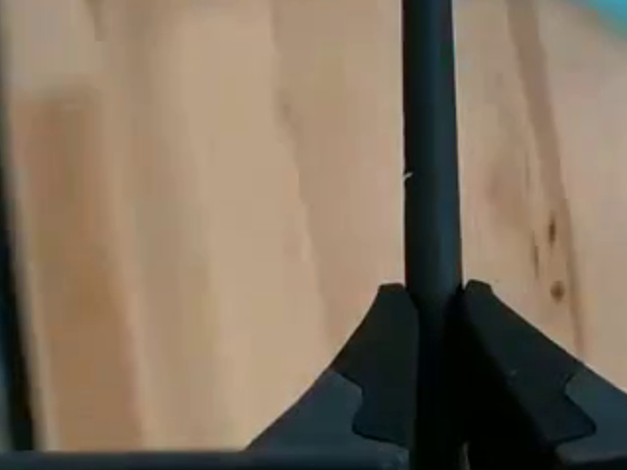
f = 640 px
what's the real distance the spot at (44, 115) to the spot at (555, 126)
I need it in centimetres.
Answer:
My estimate is 22.3 cm.
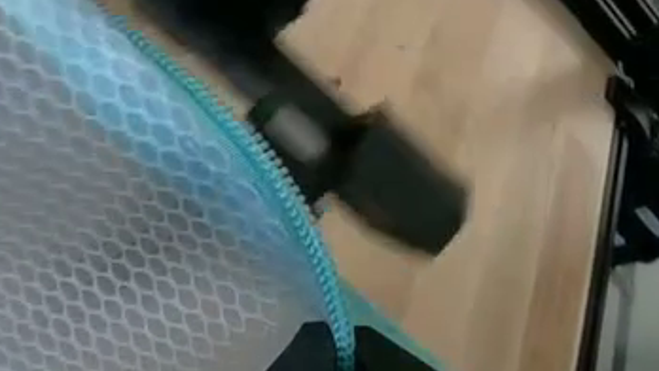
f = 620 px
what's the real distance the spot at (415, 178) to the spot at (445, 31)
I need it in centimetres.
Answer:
My estimate is 28.0 cm.
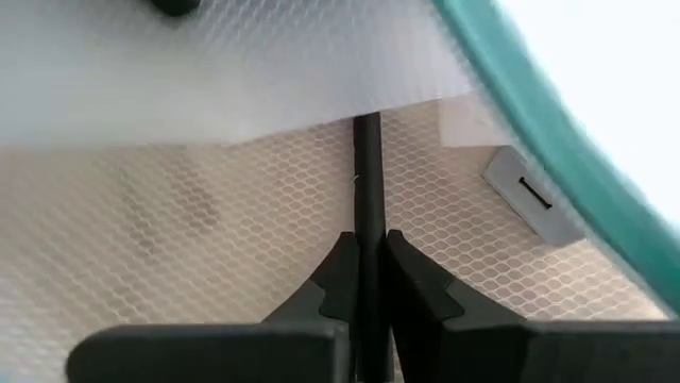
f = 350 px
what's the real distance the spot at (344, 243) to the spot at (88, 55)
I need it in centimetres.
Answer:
My estimate is 12.1 cm.
